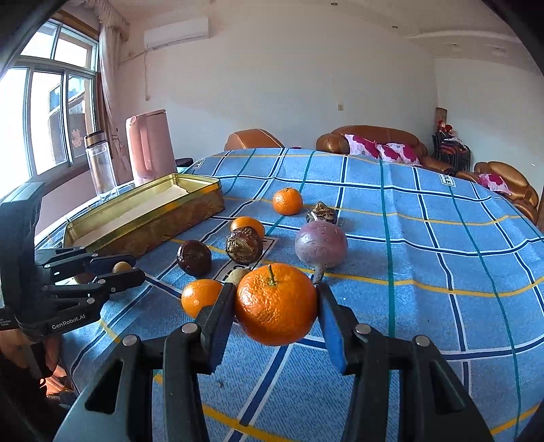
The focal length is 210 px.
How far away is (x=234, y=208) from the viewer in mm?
353

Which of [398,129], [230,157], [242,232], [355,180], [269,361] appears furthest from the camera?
[398,129]

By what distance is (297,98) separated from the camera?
2.277m

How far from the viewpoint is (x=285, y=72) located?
205.6 cm

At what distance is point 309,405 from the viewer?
96 mm

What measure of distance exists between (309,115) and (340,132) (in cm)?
47.3

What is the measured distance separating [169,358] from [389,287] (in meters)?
0.190

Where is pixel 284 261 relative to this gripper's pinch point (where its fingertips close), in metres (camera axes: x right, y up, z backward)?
(0.009, 0.006, -0.096)

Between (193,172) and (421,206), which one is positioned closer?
(421,206)

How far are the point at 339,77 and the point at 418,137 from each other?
1.898 metres

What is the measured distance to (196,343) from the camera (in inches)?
2.70

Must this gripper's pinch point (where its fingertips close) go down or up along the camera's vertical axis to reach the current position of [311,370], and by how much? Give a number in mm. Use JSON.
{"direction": "down", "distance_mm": 56}

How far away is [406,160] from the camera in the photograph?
225.1cm

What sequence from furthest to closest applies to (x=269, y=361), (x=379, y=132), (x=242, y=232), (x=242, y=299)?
(x=379, y=132), (x=242, y=232), (x=269, y=361), (x=242, y=299)

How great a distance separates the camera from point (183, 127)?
2.128 meters

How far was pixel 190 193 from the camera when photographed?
0.292m

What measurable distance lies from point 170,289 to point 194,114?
2.555 metres

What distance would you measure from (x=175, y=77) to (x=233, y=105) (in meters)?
0.852

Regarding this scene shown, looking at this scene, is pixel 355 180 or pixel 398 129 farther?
pixel 398 129

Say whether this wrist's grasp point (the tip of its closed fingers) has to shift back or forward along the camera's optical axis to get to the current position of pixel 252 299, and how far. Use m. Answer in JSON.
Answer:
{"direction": "back", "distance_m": 0.031}

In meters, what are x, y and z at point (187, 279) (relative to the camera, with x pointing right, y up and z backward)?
(-0.094, -0.049, -0.206)

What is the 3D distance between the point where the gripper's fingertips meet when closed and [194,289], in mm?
66

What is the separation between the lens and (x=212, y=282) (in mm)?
158

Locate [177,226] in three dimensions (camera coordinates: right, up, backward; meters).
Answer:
(-0.144, 0.011, -0.287)

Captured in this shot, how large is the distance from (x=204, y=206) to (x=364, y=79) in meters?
3.296

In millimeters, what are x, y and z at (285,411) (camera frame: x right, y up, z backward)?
(7, -109, -94)

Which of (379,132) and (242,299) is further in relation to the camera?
(379,132)
